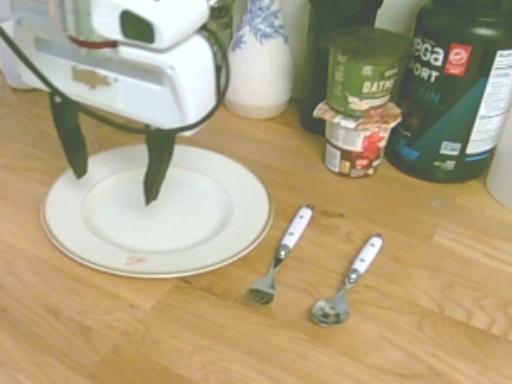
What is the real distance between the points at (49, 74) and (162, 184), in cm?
14.4
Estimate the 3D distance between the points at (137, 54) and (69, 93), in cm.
10.2
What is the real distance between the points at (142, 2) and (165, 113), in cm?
9.2
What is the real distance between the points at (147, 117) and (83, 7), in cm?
10.5
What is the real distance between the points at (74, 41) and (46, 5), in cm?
5.6
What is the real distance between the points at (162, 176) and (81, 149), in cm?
9.2
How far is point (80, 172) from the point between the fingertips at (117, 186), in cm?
4.1
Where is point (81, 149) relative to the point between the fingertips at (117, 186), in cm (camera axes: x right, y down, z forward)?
-3.5, -3.6, -0.4
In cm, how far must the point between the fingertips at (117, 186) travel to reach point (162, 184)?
5.3
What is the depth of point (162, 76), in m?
0.532
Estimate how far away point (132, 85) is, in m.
0.552
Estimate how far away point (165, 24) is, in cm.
48.6
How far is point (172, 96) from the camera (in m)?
0.535
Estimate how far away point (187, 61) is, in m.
0.509
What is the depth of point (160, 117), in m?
0.554
